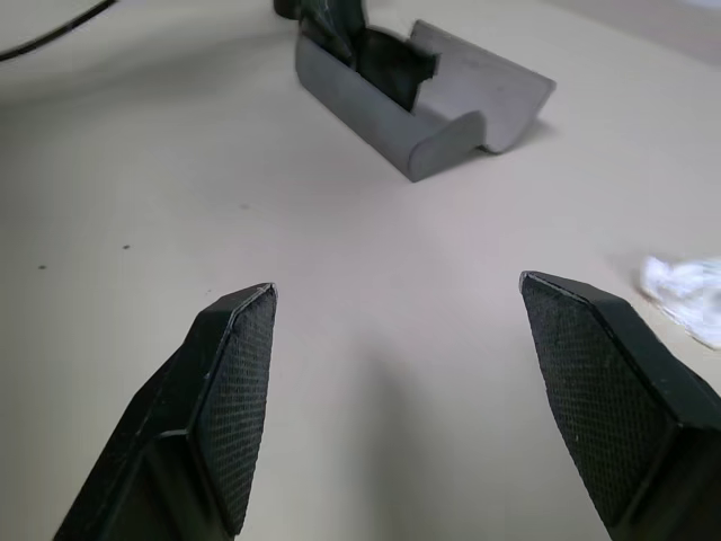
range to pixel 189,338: 7.1 centimetres
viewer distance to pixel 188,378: 6.4 centimetres
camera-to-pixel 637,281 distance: 20.5 centimetres
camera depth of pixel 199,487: 6.1 centimetres
